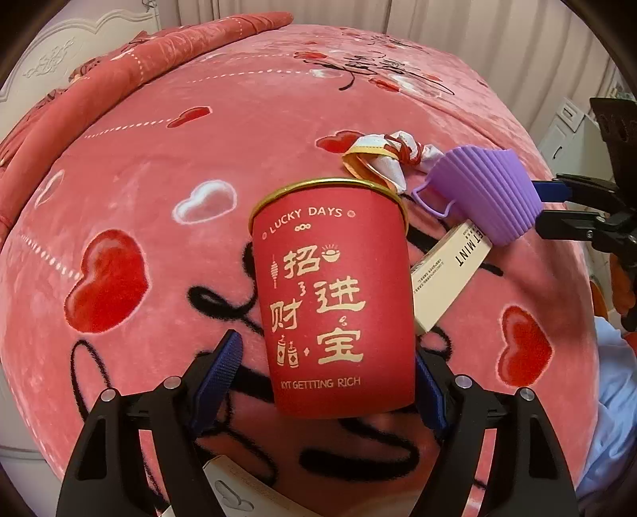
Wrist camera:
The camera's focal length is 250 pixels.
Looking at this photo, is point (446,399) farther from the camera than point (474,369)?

no

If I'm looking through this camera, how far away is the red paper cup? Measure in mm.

71 millimeters, roughly.

